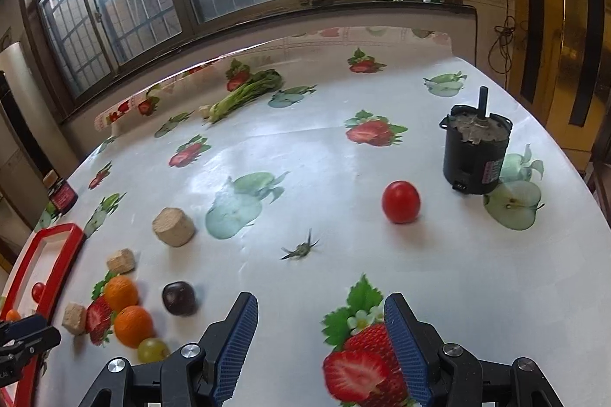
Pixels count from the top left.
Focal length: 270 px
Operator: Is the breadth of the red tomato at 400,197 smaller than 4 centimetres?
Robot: yep
